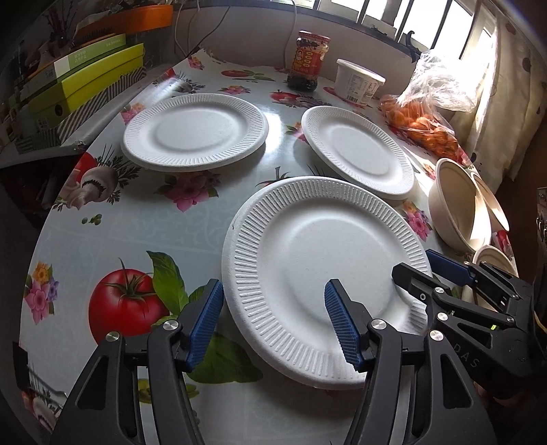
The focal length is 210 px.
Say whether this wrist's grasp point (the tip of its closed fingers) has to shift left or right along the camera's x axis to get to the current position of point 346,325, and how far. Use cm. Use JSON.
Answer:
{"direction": "right", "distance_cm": 3.3}

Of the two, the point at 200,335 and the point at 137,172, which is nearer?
the point at 200,335

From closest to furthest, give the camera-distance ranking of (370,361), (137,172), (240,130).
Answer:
(370,361)
(137,172)
(240,130)

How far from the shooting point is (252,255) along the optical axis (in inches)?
5.25

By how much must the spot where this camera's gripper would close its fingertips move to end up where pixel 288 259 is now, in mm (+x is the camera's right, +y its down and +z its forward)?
(11, -14, 14)

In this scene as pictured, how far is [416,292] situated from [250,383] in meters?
0.128

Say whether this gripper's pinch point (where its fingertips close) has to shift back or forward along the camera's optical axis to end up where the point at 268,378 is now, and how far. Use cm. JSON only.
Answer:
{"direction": "back", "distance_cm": 2.5}

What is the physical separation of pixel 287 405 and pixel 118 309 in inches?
5.05

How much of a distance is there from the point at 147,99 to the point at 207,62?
0.262 metres

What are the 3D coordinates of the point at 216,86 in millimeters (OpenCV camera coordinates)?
(-105, -272, 322)

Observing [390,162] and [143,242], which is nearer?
[143,242]

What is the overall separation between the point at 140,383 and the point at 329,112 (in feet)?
1.204

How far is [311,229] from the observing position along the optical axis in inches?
6.38

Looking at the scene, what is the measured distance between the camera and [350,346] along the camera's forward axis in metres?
0.073

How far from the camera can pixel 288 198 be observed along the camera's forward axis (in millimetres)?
161

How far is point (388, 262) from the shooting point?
0.158 metres

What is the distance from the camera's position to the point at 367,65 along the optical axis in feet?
1.534

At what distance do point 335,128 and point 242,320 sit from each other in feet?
0.888

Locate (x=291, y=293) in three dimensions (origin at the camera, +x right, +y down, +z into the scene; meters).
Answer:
(0.013, 0.042, 0.133)

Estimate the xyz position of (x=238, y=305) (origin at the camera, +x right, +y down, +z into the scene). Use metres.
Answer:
(-0.019, 0.042, 0.111)

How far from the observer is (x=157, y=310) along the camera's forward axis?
0.381 ft

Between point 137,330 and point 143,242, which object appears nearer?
point 137,330

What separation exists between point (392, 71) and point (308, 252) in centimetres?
72.6

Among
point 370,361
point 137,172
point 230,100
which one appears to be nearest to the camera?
point 370,361

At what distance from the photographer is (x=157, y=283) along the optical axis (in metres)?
0.126

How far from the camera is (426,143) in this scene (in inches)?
13.55

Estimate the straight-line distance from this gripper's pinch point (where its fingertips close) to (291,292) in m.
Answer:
0.015
